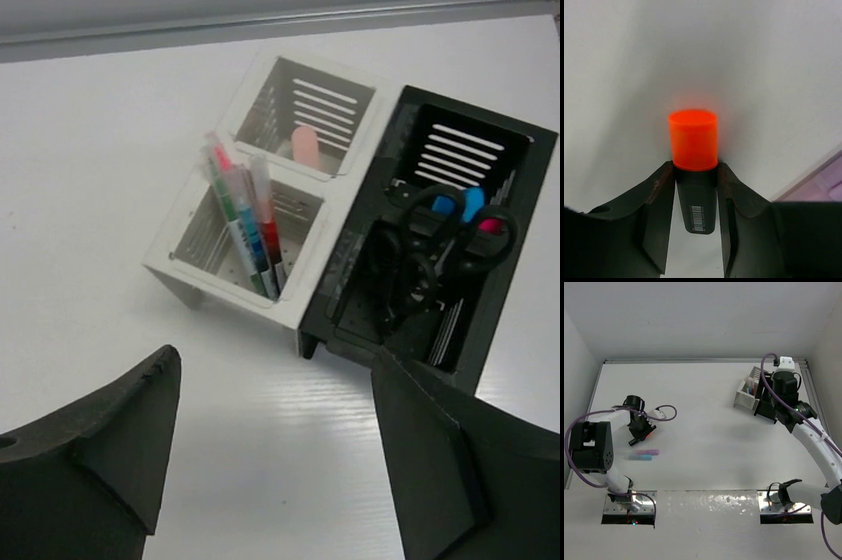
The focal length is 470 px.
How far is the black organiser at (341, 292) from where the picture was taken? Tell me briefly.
About 27.9 centimeters.
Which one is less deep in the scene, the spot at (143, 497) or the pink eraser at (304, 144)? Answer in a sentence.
I'd say the spot at (143, 497).
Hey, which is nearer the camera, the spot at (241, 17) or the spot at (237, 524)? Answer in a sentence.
I'd say the spot at (237, 524).
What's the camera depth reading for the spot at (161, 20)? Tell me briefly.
Maybe 53.9 centimeters.
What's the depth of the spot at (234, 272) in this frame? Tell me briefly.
Somewhere near 39.5 centimeters.
